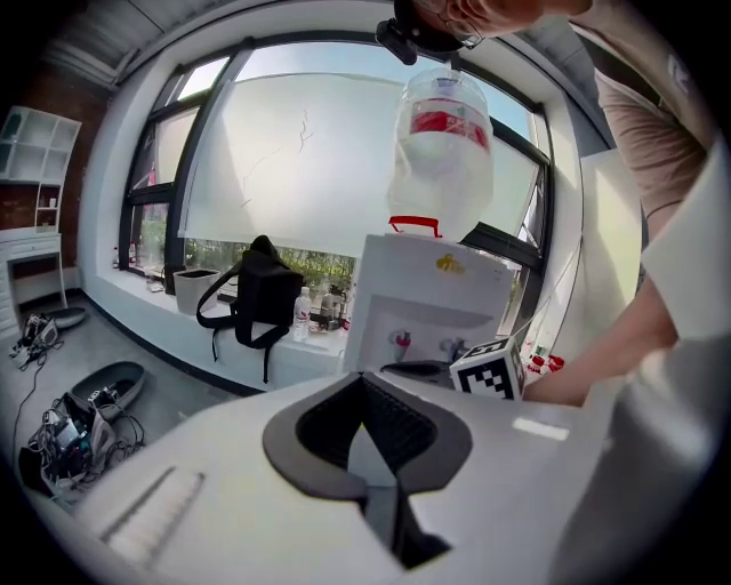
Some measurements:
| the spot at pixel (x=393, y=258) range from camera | 11 in |
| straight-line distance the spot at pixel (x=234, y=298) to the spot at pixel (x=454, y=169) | 48 in |
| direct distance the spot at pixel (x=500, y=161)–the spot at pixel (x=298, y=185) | 55 in |
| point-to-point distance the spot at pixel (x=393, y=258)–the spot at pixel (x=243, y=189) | 44 in |
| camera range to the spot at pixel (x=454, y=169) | 10 in |
